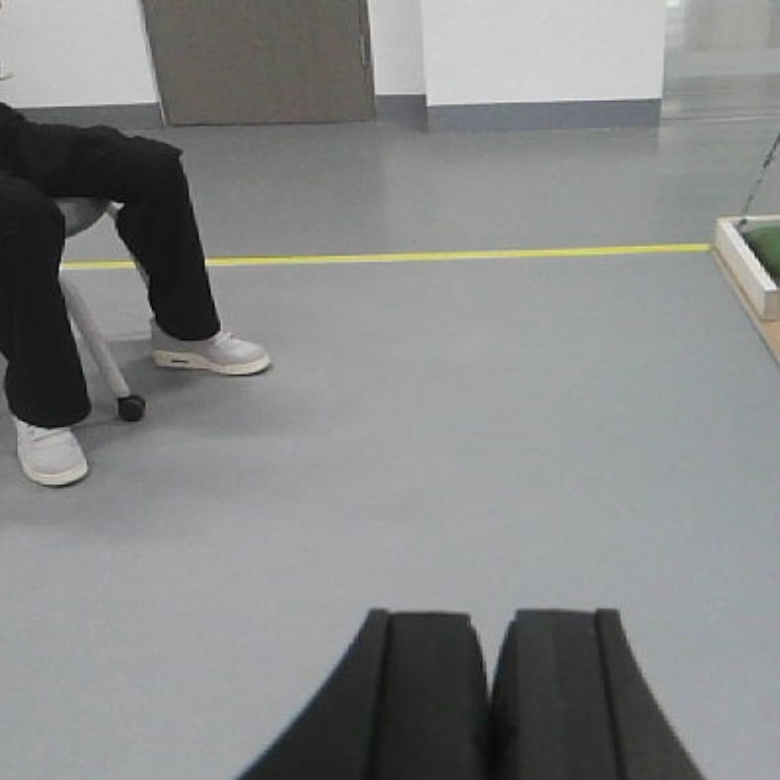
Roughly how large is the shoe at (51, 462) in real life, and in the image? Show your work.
Physical span: about 11.1 cm
Endpoints: (51, 428), (51, 485)
Span in pixels = 485 - 428 = 57 px
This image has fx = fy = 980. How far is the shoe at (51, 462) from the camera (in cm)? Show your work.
Distance from the camera = focal length * physical span / span in pixels = 980 * 11.1 / 57 = 190.8 cm
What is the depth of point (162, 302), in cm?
206.3
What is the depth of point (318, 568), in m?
1.588
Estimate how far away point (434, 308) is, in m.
2.497
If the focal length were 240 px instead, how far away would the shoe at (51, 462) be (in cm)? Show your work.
Distance from the camera = focal length * physical span / span in pixels = 240 * 11.1 / 57 = 46.7 cm
